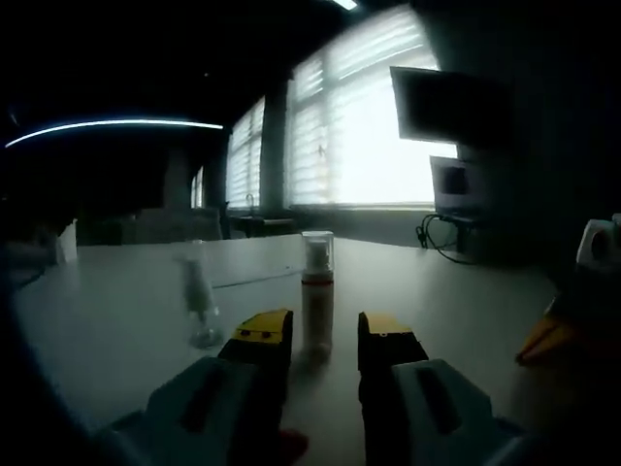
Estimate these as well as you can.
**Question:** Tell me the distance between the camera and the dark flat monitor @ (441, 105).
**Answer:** 63 centimetres.

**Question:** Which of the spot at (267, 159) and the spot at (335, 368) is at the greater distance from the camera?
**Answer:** The spot at (267, 159).

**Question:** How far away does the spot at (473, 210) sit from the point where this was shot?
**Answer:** 70 centimetres.

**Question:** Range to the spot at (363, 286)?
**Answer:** 37 centimetres.

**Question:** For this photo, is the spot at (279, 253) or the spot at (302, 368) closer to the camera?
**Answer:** The spot at (302, 368).

